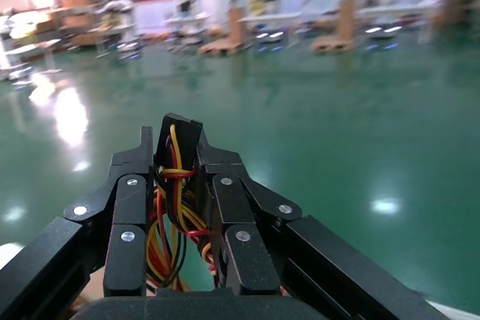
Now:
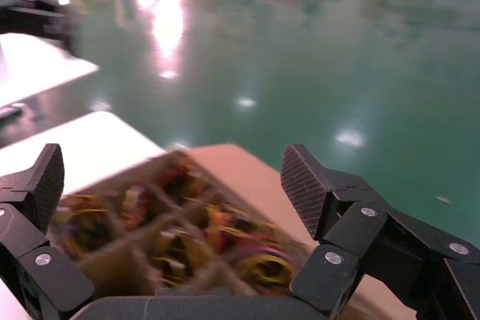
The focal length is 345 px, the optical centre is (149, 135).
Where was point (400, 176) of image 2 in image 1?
hidden
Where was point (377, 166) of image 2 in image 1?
hidden
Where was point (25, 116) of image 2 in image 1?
out of view
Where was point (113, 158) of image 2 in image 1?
hidden
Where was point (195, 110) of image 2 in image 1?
hidden
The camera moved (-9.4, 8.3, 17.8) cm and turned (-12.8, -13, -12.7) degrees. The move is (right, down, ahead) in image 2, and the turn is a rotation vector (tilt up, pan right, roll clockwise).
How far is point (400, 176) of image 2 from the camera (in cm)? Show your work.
Same point in image 1: hidden, so can't triangulate
Estimated depth ≈ 163.6 cm
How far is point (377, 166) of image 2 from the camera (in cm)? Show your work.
Same point in image 1: hidden, so can't triangulate
Estimated depth ≈ 170.2 cm
